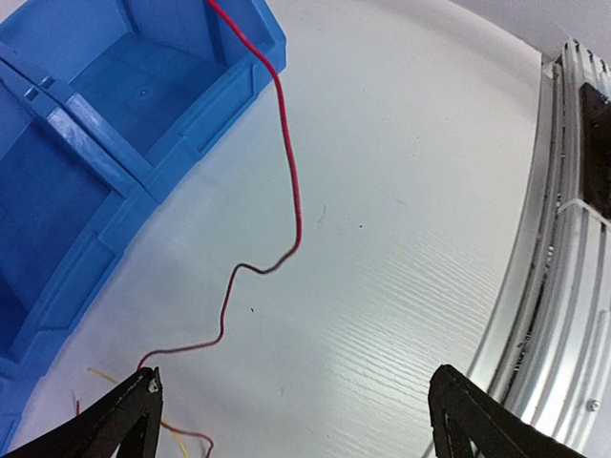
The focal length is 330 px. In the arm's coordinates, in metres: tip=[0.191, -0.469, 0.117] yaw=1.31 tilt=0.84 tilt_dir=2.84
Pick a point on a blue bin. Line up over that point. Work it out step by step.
Blue bin: at (121, 90)
Spot straight below the gripper: (288, 371)
Gap right in the image ≈ -0.168 m
Gap up in the image ≈ 0.239 m
Image right, in the arm's axes = (cos(yaw), sin(yaw)) = (cos(1.31), sin(1.31)) = (0.258, 0.966)
Image up, in the arm's axes = (-sin(yaw), cos(yaw)) = (-0.966, 0.258)
Move = gap right × image right + gap up × image up = -0.168 × (0.258, 0.966) + 0.239 × (-0.966, 0.258) = (-0.274, -0.101) m
Target = tip + move = (0.191, -0.469) + (-0.274, -0.101) = (-0.083, -0.570) m
Length of the move = √((-0.274)² + (-0.101)²) = 0.292 m
Lined up before moving (within 0.02 m)? 0.292 ≥ 0.02, so no
